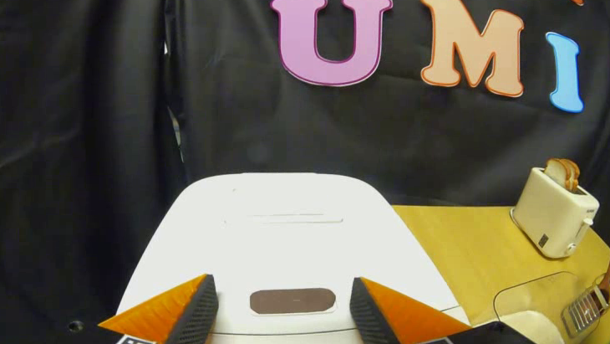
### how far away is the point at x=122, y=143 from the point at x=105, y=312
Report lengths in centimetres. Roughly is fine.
49

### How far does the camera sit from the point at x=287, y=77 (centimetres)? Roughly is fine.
61

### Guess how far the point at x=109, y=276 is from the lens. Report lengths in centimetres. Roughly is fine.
48

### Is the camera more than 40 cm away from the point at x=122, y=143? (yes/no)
yes

